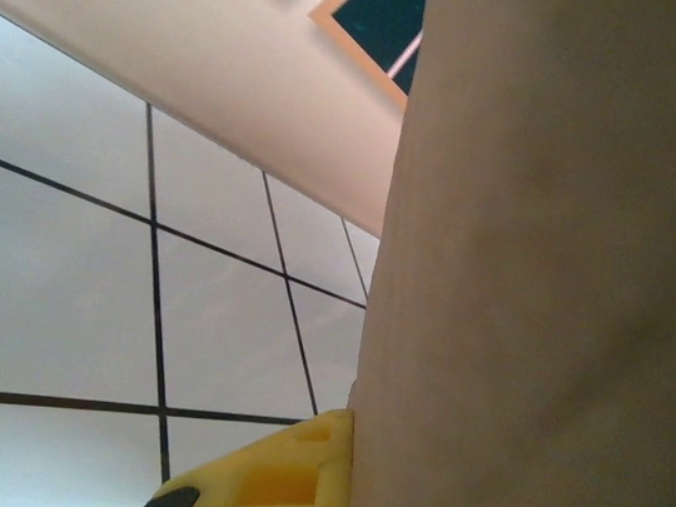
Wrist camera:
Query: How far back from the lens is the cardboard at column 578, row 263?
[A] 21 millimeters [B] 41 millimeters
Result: B
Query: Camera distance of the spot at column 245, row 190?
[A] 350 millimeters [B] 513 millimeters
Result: A
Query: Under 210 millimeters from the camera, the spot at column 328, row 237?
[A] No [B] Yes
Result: A
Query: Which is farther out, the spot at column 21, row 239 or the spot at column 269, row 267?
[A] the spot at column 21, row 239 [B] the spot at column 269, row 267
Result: B
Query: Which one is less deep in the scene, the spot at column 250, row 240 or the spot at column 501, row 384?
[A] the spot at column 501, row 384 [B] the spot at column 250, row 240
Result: A
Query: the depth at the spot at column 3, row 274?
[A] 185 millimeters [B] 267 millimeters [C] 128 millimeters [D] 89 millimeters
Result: A
